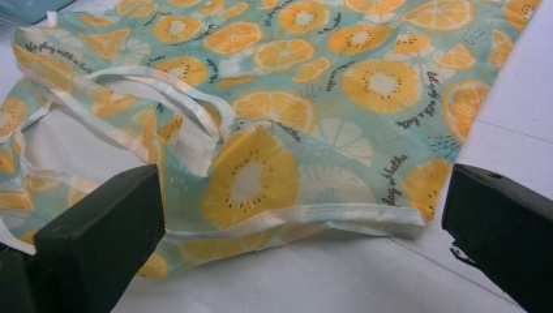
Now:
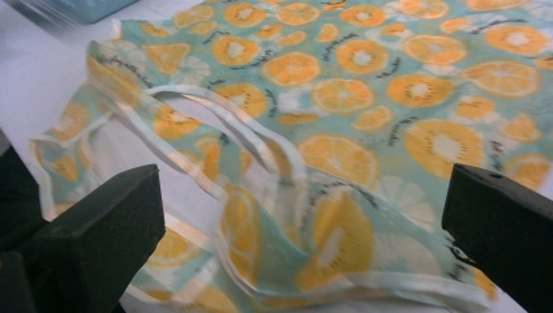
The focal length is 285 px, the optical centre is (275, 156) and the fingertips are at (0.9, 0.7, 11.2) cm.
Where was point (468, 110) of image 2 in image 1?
[404, 47]
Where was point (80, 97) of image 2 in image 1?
[17, 91]
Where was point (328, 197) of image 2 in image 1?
[239, 130]
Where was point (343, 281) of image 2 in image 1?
[271, 218]
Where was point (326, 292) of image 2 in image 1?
[252, 231]
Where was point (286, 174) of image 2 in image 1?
[221, 131]
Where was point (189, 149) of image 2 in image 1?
[127, 124]
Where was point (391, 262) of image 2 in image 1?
[321, 194]
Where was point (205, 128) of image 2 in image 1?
[142, 101]
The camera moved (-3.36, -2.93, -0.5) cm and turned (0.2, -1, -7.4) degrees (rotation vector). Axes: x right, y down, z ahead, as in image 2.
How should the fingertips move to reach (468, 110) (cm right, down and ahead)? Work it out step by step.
Match in image 1: (404, 47)
Lens distortion: small
Without the rotation = (404, 47) rotated by (-0.2, 1, 7.4) degrees = (423, 65)
Disparity in x = 423 - 468 = -45 px
Pixels from centre = 423 - 275 = 148 px
Depth = (focal length * move right - pixels from centre * move ahead) / disparity = (285 * (-3.36) - 148 * (-0.5)) / (-45) = (-957.6 - (-74)) / (-45) = -883.6 / (-45) = 19.6 cm
Right of the camera = (x - centre x) * depth / focal length = (468 - 275) * 19.6 / 285 = 13.3 cm
Down from the camera = (y - centre y) * depth / focal length = (110 - 156) * 19.6 / 285 = -3.2 cm
Offset = (right, down, depth) - fingertips = (13.3, -3.2, 19.6) - (0.9, 0.7, 11.2) = (12.4, -3.9, 8.4) cm
Between the fingers? no
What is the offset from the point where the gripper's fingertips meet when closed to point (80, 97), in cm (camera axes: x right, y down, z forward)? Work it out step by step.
Match in image 1: (17, 91)
Lens distortion: small
Without the rotation = (17, 91) rotated by (-0.2, 1, 7.4) degrees = (36, 61)
Disparity in x = 36 - 80 = -44 px
Pixels from centre = 36 - 275 = -239 px
Depth = (focal length * move right - pixels from centre * move ahead) / disparity = (285 * (-3.36) - (-239) * (-0.5)) / (-44) = (-957.6 - 119.5) / (-44) = -1077.1 / (-44) = 24.5 cm
Right of the camera: about -17.0 cm
Down from the camera: about -5.1 cm
Offset = (right, down, depth) - fingertips = (-17.0, -5.1, 24.5) - (0.9, 0.7, 11.2) = (-17.9, -5.8, 13.3) cm
Between the fingers? no
